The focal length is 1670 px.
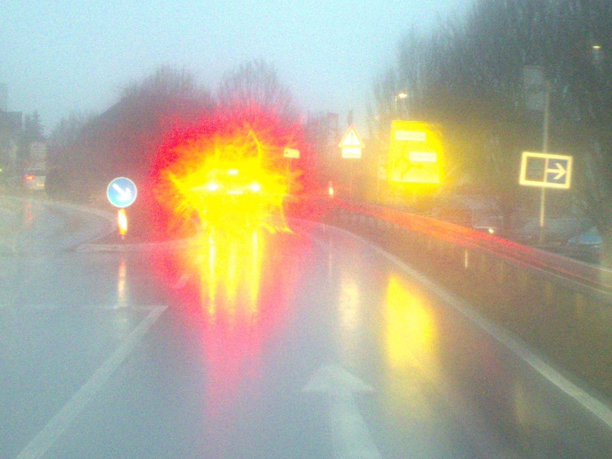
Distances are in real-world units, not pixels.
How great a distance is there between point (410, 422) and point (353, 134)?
11108 mm

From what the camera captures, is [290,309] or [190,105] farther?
[290,309]

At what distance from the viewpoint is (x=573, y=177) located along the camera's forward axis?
24368 mm

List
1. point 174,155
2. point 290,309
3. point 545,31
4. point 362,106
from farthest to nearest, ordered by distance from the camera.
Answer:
point 290,309
point 362,106
point 174,155
point 545,31

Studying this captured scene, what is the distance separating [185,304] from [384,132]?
21.1 meters

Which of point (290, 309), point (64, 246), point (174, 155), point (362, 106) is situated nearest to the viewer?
point (64, 246)

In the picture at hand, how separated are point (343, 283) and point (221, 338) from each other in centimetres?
2038

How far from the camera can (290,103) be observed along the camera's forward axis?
2101 inches

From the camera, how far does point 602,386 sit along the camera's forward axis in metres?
13.0

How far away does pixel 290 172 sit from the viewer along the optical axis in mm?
64216

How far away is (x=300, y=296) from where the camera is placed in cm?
6435

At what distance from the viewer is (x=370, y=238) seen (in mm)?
46560

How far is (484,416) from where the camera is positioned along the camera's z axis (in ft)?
152

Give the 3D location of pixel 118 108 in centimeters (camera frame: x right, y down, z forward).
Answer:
(-373, -239, 3324)

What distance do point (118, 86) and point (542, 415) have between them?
12.7 meters

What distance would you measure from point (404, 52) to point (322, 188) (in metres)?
8.39

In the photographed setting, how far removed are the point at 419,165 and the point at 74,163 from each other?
605 inches

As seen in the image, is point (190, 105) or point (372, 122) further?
point (372, 122)

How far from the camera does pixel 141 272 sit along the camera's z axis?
3344cm

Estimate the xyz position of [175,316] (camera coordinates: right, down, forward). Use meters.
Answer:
(-2.60, 1.73, 33.45)

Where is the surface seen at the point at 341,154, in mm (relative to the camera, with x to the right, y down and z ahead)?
(1154, -2402, 53557)

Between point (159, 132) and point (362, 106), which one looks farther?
point (362, 106)

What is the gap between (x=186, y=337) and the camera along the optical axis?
33502 millimetres
